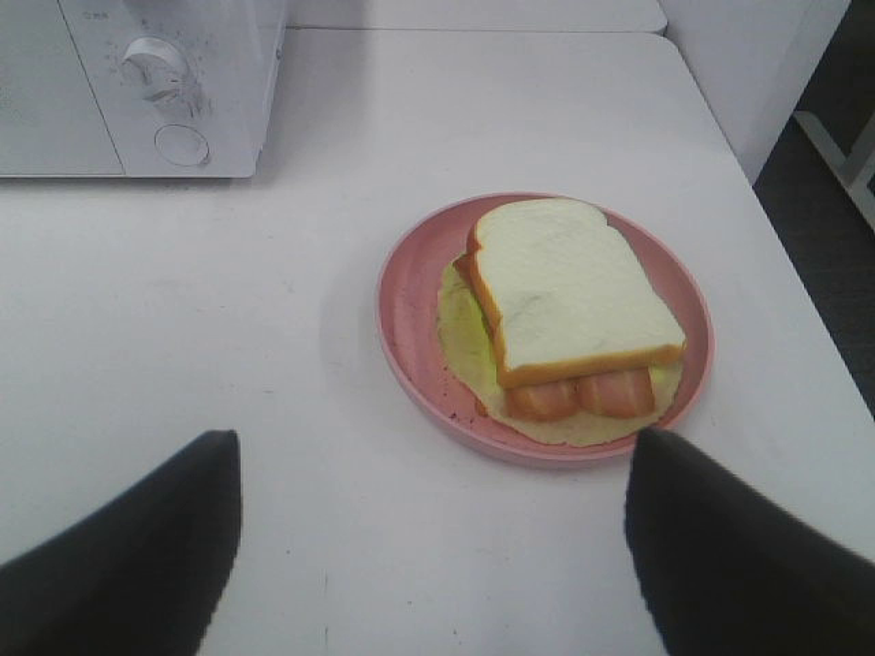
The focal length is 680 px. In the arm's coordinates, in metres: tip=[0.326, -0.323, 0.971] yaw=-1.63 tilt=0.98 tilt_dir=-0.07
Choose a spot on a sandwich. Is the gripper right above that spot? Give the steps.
Sandwich: pixel (566, 295)
Where the gripper would land: below the picture
Error right in the picture ~ 0.087 m
Error up in the picture ~ 0.189 m
Picture right, in the arm's axes = (cos(yaw), sin(yaw)) = (cos(-1.63), sin(-1.63)) = (-0.059, -0.998)
Picture up, in the arm's axes = (-sin(yaw), cos(yaw)) = (0.998, -0.059)
Move = error right * picture right + error up * picture up = 0.087 * (-0.059, -0.998) + 0.189 * (0.998, -0.059) = (0.183, -0.098) m
Goal = tip + move = (0.326, -0.323) + (0.183, -0.098) = (0.509, -0.421) m
Distance to move = sqrt(0.183**2 + (-0.098)**2) = 0.208 m
Lined up (within 0.02 m)? 0.208 >= 0.02, so no
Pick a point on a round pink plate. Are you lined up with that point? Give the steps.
Round pink plate: pixel (409, 295)
Where the gripper would land: below the picture
Error right in the picture ~ -0.005 m
Error up in the picture ~ 0.219 m
Picture right, in the arm's axes = (cos(yaw), sin(yaw)) = (cos(-1.63), sin(-1.63)) = (-0.059, -0.998)
Picture up, in the arm's axes = (-sin(yaw), cos(yaw)) = (0.998, -0.059)
Move = error right * picture right + error up * picture up = -0.005 * (-0.059, -0.998) + 0.219 * (0.998, -0.059) = (0.219, -0.008) m
Goal = tip + move = (0.326, -0.323) + (0.219, -0.008) = (0.545, -0.331) m
Distance to move = sqrt(0.219**2 + (-0.008)**2) = 0.219 m
Lined up (within 0.02 m)? 0.219 >= 0.02, so no
